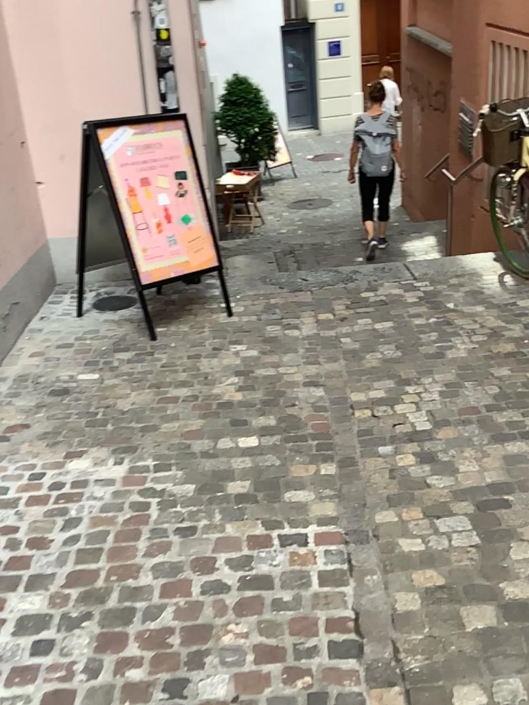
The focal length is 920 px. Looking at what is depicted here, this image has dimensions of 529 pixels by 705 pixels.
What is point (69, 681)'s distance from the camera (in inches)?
92.0

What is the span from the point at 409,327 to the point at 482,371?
76 cm

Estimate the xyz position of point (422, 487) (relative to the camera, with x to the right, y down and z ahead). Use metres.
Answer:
(0.55, 0.47, 3.18)

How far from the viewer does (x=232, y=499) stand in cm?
320

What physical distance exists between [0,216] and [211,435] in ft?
6.29

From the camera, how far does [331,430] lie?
3.68 metres

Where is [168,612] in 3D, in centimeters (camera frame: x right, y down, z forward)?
(-27, 74, 260)

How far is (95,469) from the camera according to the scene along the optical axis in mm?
3475

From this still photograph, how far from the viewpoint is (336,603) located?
2591 mm

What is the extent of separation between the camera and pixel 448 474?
10.6 feet

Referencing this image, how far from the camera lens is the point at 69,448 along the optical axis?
367 cm

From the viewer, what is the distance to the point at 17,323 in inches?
195

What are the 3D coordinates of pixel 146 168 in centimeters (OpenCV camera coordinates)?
(-63, -98, 498)

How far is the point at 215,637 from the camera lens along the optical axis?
2.47m
